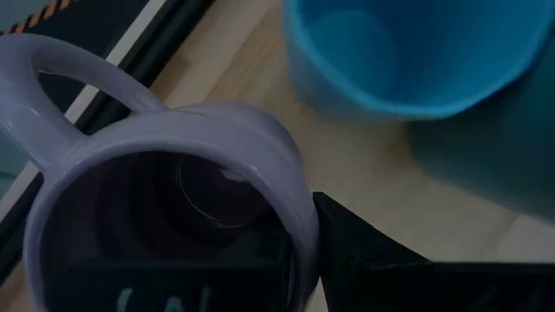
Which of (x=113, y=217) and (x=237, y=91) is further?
(x=237, y=91)

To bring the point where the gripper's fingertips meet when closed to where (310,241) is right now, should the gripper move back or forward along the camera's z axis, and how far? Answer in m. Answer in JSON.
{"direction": "back", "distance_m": 0.032}

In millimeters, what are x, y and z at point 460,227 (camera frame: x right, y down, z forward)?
(120, 45, 184)

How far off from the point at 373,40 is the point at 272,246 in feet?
0.51

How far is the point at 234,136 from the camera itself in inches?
3.13

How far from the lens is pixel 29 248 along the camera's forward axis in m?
0.07

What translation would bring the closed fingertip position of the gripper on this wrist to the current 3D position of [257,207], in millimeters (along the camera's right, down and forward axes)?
(-21, 5, 29)

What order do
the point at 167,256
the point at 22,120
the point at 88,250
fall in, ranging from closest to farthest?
the point at 22,120 < the point at 88,250 < the point at 167,256

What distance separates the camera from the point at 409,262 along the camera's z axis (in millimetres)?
57

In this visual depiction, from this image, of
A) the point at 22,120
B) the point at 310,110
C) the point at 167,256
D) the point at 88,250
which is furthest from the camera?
the point at 310,110

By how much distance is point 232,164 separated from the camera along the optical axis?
7.3cm

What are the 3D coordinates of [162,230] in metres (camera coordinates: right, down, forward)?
(-0.055, 0.034, 0.131)

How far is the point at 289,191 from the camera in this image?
0.253 ft

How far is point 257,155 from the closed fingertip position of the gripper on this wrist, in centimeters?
4.1

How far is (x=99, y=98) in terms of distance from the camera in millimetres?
190

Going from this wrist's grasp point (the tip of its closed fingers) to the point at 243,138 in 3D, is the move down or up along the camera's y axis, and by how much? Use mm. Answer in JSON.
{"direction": "up", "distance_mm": 25}

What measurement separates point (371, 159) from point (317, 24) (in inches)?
3.53

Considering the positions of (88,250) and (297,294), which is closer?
(297,294)

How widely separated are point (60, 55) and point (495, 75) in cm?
13.8

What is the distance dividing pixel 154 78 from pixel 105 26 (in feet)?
0.17

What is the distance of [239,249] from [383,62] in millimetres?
155

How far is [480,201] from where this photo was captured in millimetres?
183

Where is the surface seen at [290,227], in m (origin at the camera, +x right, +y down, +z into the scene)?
(0.003, 0.018, 0.075)

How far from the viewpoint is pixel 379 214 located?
18.0 cm

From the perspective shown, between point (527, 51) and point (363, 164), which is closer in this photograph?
point (527, 51)

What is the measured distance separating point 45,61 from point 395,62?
0.17m

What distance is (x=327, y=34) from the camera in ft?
0.57
